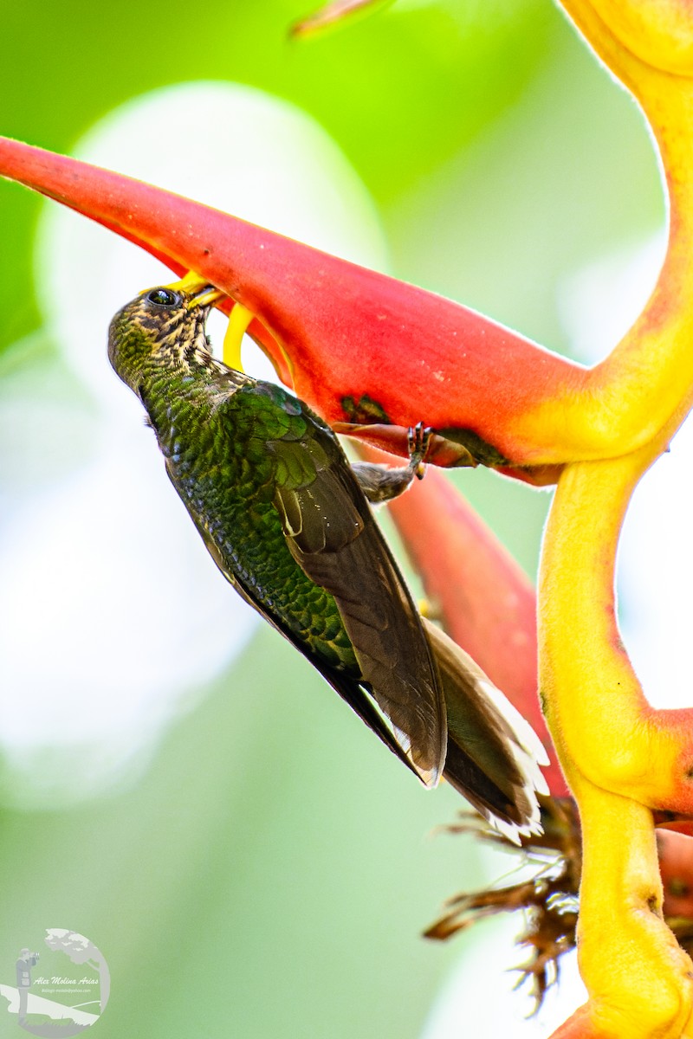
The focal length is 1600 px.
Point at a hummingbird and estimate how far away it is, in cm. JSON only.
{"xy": [320, 554], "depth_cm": 18.6}
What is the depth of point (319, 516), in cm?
18.8
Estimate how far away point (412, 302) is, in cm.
15.4
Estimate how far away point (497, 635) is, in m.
0.186
